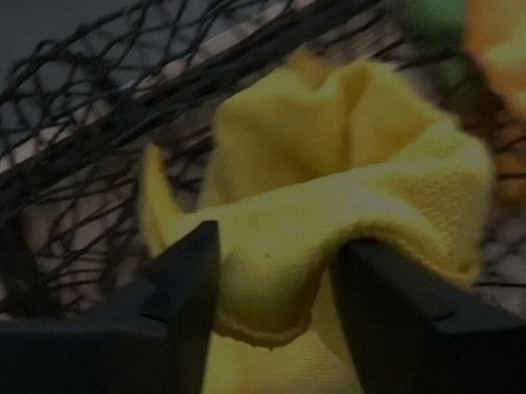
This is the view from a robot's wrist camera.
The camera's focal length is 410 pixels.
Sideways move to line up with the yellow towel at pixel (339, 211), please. right 1.2 cm
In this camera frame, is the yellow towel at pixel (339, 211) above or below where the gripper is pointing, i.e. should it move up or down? up
